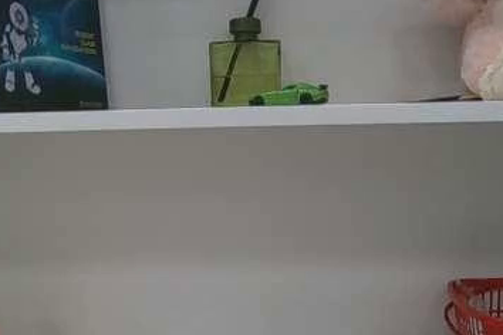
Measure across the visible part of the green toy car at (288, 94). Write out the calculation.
True size ≈ 7.2 cm
Opposite edges: (254, 96), (327, 92)
Size in the image = √((327 - 254)² + (96 - 92)²) = 73 px
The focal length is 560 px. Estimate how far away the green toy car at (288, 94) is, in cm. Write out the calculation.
Depth = focal length × true size / size in the image = 560 × 7.2 / 73 = 55.2 cm
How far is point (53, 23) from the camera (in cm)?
65.4
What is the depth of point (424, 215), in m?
0.763
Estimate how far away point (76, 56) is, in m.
0.688
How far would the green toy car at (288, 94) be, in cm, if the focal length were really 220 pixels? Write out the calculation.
Depth = focal length × true size / size in the image = 220 × 7.2 / 73 = 21.7 cm
